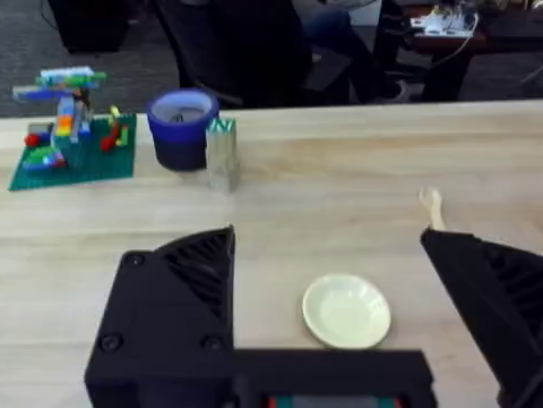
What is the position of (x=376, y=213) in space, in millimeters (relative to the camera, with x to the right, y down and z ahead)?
(123, 12, 501)

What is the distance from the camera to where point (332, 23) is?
156.8 centimetres

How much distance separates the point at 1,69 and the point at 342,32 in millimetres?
2638

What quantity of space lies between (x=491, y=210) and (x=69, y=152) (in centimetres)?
54.1

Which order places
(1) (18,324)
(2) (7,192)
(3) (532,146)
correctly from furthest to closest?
(3) (532,146) → (2) (7,192) → (1) (18,324)

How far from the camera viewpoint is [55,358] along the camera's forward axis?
35.4 centimetres

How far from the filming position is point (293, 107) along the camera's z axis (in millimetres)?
1259

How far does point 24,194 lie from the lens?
1.687 feet

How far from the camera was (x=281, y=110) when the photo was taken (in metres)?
0.68

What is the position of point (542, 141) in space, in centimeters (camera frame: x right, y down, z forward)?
(38.2, -8.9, 62.0)

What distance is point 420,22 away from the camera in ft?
4.08

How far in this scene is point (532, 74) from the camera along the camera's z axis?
100.63 inches

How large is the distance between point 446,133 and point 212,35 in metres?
0.71

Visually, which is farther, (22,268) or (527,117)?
(527,117)

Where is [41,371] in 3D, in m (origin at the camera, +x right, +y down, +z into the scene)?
(-0.203, 0.147, 0.346)

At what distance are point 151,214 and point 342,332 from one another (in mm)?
259

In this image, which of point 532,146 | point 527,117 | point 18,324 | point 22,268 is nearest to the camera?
point 18,324

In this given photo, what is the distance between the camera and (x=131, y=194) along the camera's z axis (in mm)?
518

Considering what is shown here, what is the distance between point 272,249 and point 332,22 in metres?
1.35

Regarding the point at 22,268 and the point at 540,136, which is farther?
the point at 540,136

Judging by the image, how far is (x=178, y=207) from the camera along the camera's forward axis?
1.647 ft

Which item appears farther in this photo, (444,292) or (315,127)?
(315,127)

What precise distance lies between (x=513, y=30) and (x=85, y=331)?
1308 millimetres
